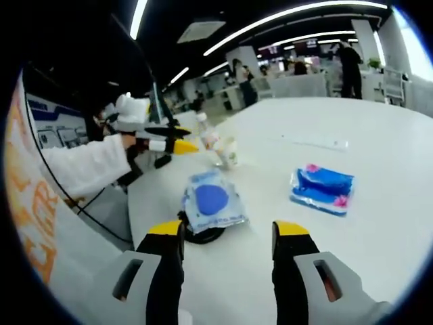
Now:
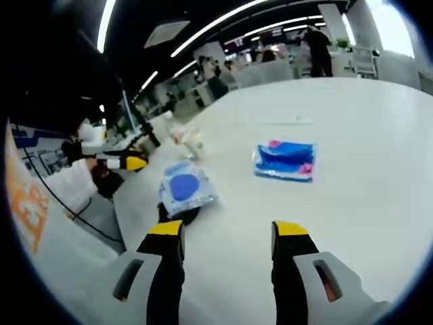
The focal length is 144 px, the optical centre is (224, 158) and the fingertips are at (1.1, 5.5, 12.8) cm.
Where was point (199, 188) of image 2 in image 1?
[228, 204]
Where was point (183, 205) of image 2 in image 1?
[211, 223]
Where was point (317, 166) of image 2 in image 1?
[354, 201]
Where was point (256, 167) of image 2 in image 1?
[293, 192]
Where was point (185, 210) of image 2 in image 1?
[211, 228]
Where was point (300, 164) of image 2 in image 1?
[336, 195]
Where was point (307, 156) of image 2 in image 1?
[345, 188]
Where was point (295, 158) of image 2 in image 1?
[333, 189]
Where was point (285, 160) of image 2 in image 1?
[322, 188]
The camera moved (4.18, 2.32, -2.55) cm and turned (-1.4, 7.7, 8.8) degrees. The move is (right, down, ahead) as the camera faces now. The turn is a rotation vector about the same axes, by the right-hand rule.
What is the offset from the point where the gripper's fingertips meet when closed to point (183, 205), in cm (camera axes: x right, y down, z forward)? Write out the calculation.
In image 1: (211, 223)
Lens distortion: too large to triangulate
Estimated depth ≈ 26.1 cm
Right of the camera ≈ -7.9 cm
Down from the camera ≈ 9.3 cm
From the fingertips = (right, down, depth) − fingertips = (-7.9, 9.3, 26.1) − (1.1, 5.5, 12.8) = (-9.0, 3.8, 13.3) cm
Between the fingers? no
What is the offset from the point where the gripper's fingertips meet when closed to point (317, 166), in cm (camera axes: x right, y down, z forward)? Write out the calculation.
In image 1: (354, 201)
Lens distortion: too large to triangulate
Estimated depth ≈ 24.3 cm
Right of the camera ≈ 18.6 cm
Down from the camera ≈ 1.7 cm
From the fingertips = (right, down, depth) − fingertips = (18.6, 1.7, 24.3) − (1.1, 5.5, 12.8) = (17.5, -3.8, 11.5) cm
Between the fingers? no
